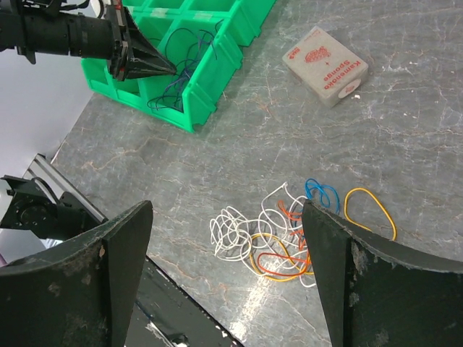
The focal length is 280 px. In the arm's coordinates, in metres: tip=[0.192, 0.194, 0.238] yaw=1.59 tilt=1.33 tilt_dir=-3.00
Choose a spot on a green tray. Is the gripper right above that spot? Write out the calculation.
Green tray: at (235, 21)
Going straight down, the gripper lands at: (317, 257)
Gap right in the picture ~ -0.062 m
Gap up in the picture ~ 0.359 m
Picture right, in the arm's axes = (cos(yaw), sin(yaw)) = (cos(1.59), sin(1.59)) = (-0.019, 1.000)
Picture up, in the arm's axes = (-sin(yaw), cos(yaw)) = (-1.000, -0.019)
Move = gap right * picture right + gap up * picture up = -0.062 * (-0.019, 1.000) + 0.359 * (-1.000, -0.019) = (-0.358, -0.069) m
New position = tip + move = (0.192, 0.194) + (-0.358, -0.069) = (-0.166, 0.125) m
Length of the move = sqrt((-0.358)**2 + (-0.069)**2) = 0.365 m
Lined up (within 0.02 m)? 0.365 >= 0.02, so no
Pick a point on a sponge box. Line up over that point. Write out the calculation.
Sponge box: at (319, 61)
Going straight down, the gripper lands at: (317, 257)
Gap right in the picture ~ 0.046 m
Gap up in the picture ~ 0.257 m
Picture right, in the arm's axes = (cos(yaw), sin(yaw)) = (cos(1.59), sin(1.59)) = (-0.019, 1.000)
Picture up, in the arm's axes = (-sin(yaw), cos(yaw)) = (-1.000, -0.019)
Move = gap right * picture right + gap up * picture up = 0.046 * (-0.019, 1.000) + 0.257 * (-1.000, -0.019) = (-0.258, 0.041) m
New position = tip + move = (0.192, 0.194) + (-0.258, 0.041) = (-0.066, 0.235) m
Length of the move = sqrt((-0.258)**2 + 0.041**2) = 0.261 m
Lined up to begin with (within 0.02 m)? 0.261 >= 0.02, so no
